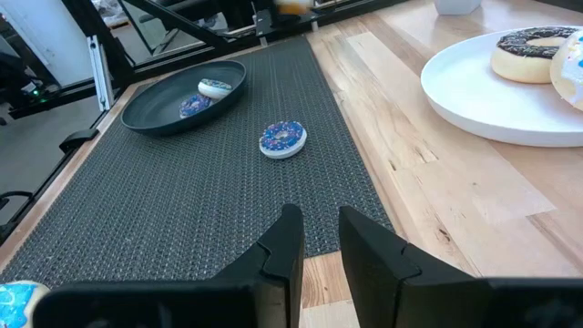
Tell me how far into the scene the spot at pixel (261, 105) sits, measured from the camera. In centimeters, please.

40.1 cm

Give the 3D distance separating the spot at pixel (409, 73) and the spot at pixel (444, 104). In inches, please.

3.7 in

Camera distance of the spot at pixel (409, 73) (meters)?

0.367 m

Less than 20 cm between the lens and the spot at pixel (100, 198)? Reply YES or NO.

NO

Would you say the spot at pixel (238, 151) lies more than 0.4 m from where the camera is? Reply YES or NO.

NO

